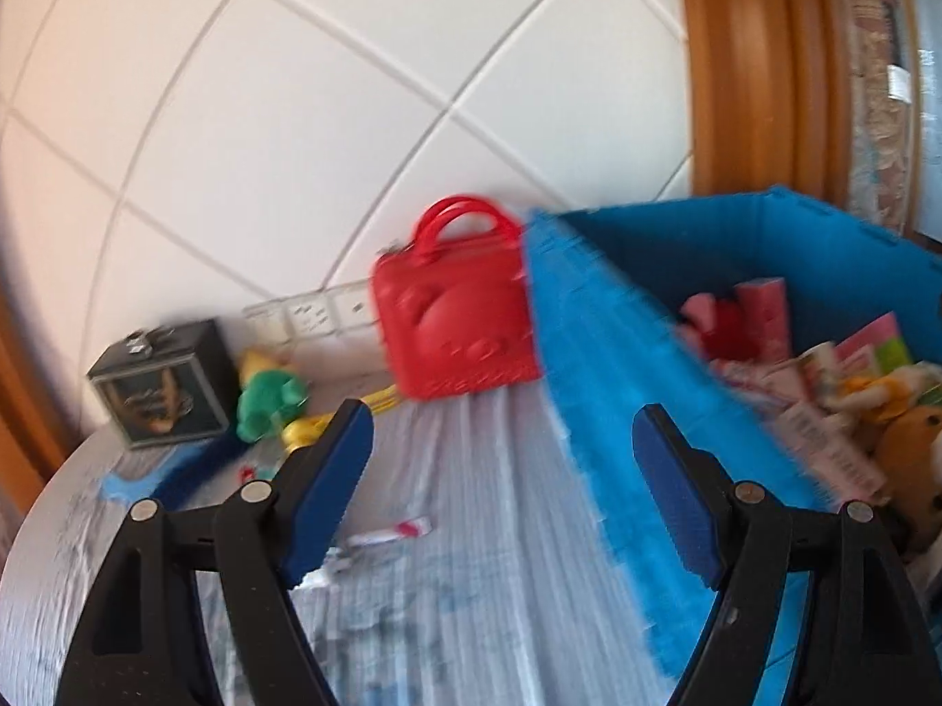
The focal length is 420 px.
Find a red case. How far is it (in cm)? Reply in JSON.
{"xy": [449, 300], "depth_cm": 56.5}
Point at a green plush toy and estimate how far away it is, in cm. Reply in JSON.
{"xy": [273, 400], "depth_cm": 55.7}
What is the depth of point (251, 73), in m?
0.499
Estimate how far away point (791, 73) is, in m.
0.575
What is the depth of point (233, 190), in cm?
56.1
